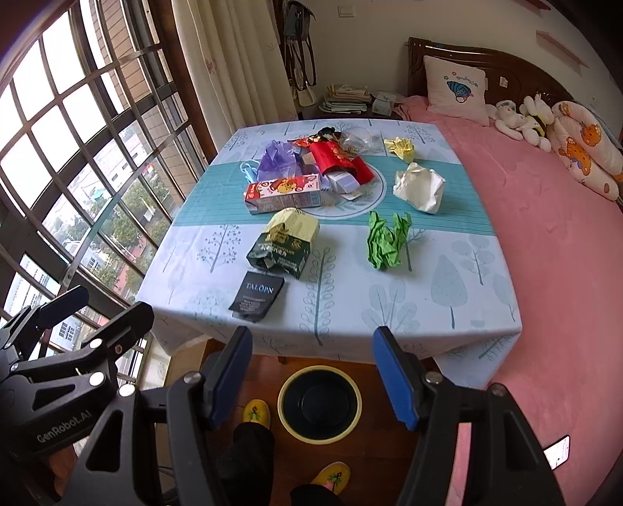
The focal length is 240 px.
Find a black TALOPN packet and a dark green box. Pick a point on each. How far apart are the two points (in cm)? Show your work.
Black TALOPN packet: pixel (258, 295), depth ≈ 32.4 cm
Dark green box: pixel (284, 243), depth ≈ 33.2 cm
Offset in the image plane ≈ 8.1 cm
Depth offset = 33.2 − 32.4 = 0.8 cm
Distance = √(offset in the image plane² + depth offset²) = √(8.1² + 0.8²) = 8.1 cm
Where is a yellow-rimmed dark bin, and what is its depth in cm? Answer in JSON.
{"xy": [319, 405], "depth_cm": 78.0}
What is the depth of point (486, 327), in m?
0.258
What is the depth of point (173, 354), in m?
0.493
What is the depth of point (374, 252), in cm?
32.0
